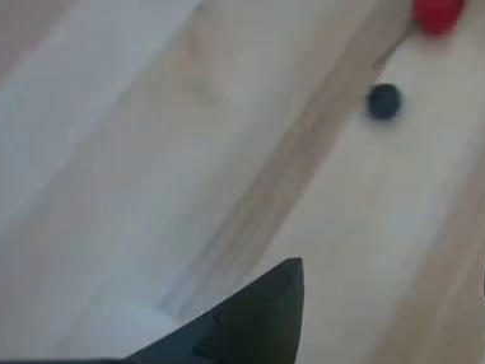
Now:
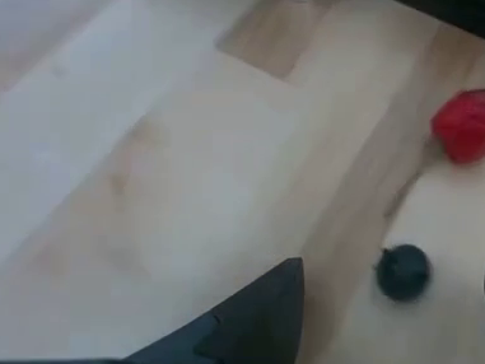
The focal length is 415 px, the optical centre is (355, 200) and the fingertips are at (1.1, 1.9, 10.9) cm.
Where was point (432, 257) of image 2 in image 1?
[405, 91]
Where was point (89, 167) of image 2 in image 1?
[174, 30]
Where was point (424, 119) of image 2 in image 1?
out of view
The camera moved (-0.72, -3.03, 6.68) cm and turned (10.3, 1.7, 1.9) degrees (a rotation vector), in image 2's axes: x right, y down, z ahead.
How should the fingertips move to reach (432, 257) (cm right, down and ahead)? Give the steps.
In image 1: (405, 91)
Lens distortion: small
Without the rotation = (405, 91) rotated by (-10.3, -1.7, -1.9) degrees = (389, 167)
Disparity in y = 167 - 257 = -90 px
Pixels from centre = 167 - 200 = -33 px
Depth = (focal length × move down - pixels from centre × move ahead) / disparity = (415 × (-3.03) - (-33) × 6.68) / (-90) = (-1257.45 - (-220.44)) / (-90) = -1037.01 / (-90) = 11.5 cm
Right of the camera = (x - centre x) × depth / focal length = (432 - 355) × 11.5 / 415 = 2.1 cm
Down from the camera = (y - centre y) × depth / focal length = (257 - 200) × 11.5 / 415 = 1.6 cm
Offset = (right, down, depth) - fingertips = (2.1, 1.6, 11.5) - (1.1, 1.9, 10.9) = (1.0, -0.3, 0.6) cm
Would the fingertips close on that exact spot? maybe
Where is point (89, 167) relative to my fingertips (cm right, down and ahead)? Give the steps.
In image 1: (174, 30)
Lens distortion: small
Without the rotation = (174, 30) rotated by (-10.3, -1.7, -1.9) degrees = (165, 116)
Disparity in x = 165 - 89 = 76 px
Pixels from centre = 165 - 355 = -190 px
Depth = (focal length × move right - pixels from centre × move ahead) / disparity = (415 × (-0.72) - (-190) × 6.68) / 76 = (-298.8 - (-1269.2)) / 76 = 970.4 / 76 = 12.8 cm
Right of the camera = (x - centre x) × depth / focal length = (89 - 355) × 12.8 / 415 = -8.2 cm
Down from the camera = (y - centre y) × depth / focal length = (167 - 200) × 12.8 / 415 = -1.0 cm
Offset = (right, down, depth) - fingertips = (-8.2, -1.0, 12.8) - (1.1, 1.9, 10.9) = (-9.3, -2.9, 1.9) cm
Would the fingertips close on that exact spot? no
